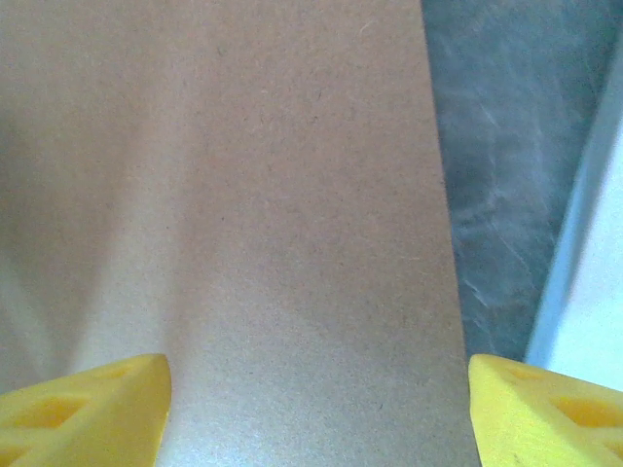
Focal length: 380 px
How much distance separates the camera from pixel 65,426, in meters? 0.062 meters.
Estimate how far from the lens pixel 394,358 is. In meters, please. 0.156 meters.
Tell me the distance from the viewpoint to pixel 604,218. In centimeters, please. 11.8 centimeters.
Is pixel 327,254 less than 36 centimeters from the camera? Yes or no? Yes.
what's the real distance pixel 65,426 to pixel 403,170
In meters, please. 0.125 meters.
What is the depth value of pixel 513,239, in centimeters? 13.5 centimeters.
